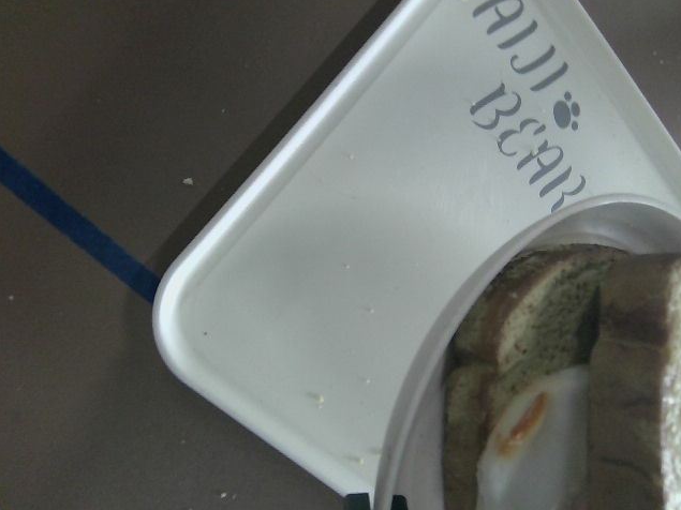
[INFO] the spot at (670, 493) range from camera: 14.0 centimetres
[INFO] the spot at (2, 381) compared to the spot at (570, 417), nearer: the spot at (570, 417)
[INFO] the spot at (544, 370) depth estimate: 15.9 centimetres
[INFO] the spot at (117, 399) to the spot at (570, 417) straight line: 16.7 centimetres
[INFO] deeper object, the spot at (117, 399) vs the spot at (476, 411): the spot at (117, 399)
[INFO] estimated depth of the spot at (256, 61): 21.3 centimetres
